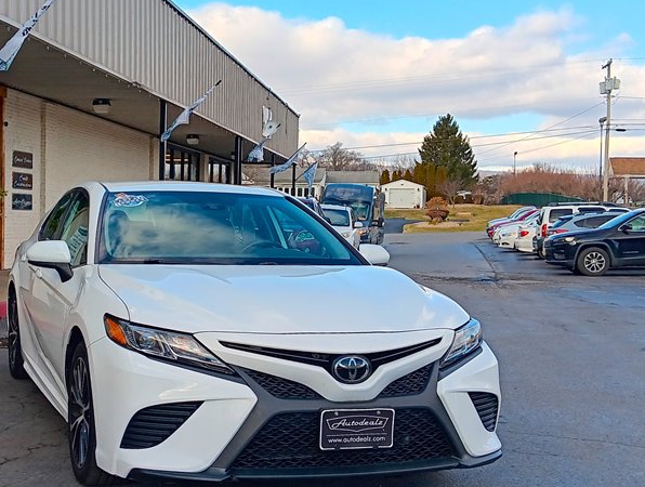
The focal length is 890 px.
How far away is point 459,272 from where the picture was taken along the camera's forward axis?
20686 mm

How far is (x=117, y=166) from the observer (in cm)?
2387

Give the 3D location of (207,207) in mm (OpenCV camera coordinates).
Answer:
(-728, -229, 5584)

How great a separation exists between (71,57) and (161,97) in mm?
4259

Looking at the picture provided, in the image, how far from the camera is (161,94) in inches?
704

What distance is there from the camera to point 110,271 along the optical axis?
15.0 feet

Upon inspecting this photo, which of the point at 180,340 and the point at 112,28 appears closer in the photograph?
the point at 180,340

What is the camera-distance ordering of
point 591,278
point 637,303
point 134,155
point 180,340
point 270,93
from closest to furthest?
point 180,340, point 637,303, point 591,278, point 134,155, point 270,93

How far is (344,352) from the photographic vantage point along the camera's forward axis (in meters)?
3.80

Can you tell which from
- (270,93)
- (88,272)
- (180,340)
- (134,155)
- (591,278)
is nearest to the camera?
(180,340)

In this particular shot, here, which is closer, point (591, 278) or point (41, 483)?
point (41, 483)

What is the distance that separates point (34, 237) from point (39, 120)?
482 inches

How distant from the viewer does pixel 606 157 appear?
57.2 metres

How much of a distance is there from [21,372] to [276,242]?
265cm

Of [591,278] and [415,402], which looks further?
[591,278]

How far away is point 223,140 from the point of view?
28.0 m

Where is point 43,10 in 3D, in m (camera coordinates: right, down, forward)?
(-3.74, -3.13, 11.67)

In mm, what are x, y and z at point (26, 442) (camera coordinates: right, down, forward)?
(-1753, 1177, 5202)

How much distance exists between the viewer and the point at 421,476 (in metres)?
4.73

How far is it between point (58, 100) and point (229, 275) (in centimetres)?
1547

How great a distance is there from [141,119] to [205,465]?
19577mm

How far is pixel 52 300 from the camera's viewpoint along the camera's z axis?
517 centimetres

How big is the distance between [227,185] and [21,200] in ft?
42.6
